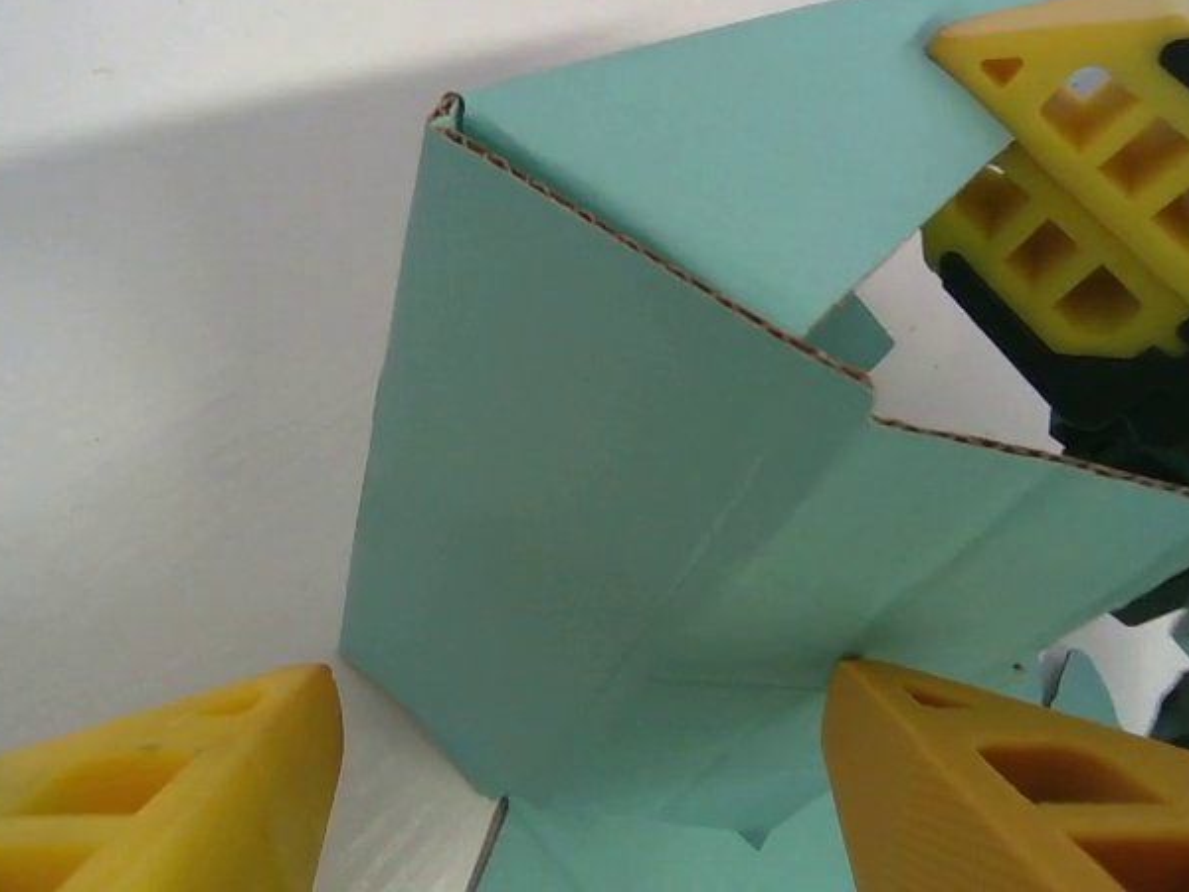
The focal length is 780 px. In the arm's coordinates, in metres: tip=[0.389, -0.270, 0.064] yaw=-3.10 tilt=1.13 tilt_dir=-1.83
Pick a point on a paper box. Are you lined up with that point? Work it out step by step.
Paper box: at (596, 457)
Where the gripper would land if lowered vertically: (413, 769)
Gap right in the image ≈ -0.015 m, ignoring height (the point only appears right of the landing spot because of the viewpoint)
Gap up in the image ≈ 0.016 m
Image right, in the arm's axes = (cos(yaw), sin(yaw)) = (cos(-3.10), sin(-3.10)) = (-0.999, -0.042)
Image up, in the arm's axes = (-sin(yaw), cos(yaw)) = (0.042, -0.999)
Move = gap right * image right + gap up * image up = -0.015 * (-0.999, -0.042) + 0.016 * (0.042, -0.999) = (0.016, -0.015) m
New position = tip + move = (0.389, -0.270) + (0.016, -0.015) = (0.405, -0.285) m
Length of the move = sqrt(0.016^2 + (-0.015)^2) = 0.022 m
Lined up (within 0.02 m)? 0.022 >= 0.02, so no
